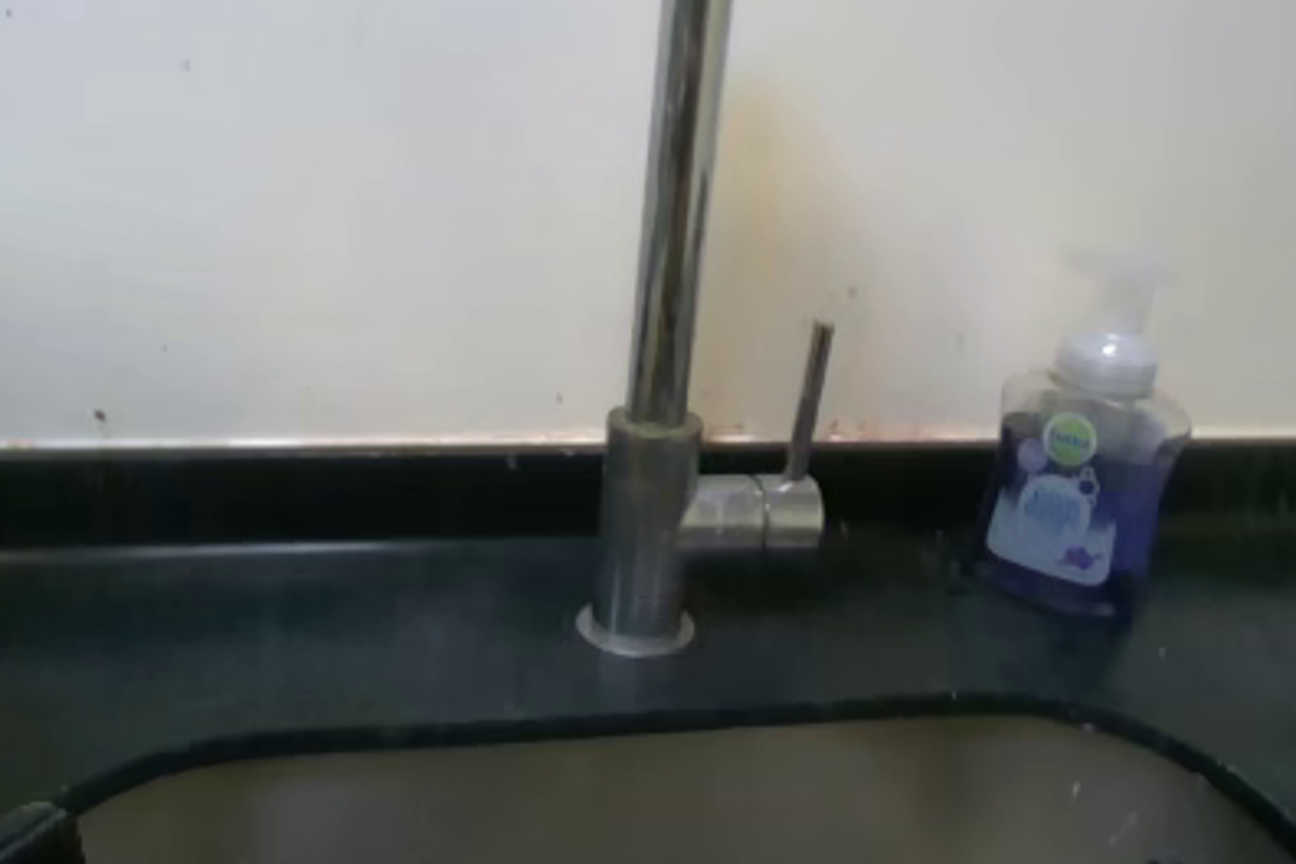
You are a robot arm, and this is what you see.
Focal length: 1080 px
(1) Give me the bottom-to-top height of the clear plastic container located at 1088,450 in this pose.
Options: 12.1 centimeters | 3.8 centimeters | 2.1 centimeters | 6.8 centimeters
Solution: 12.1 centimeters
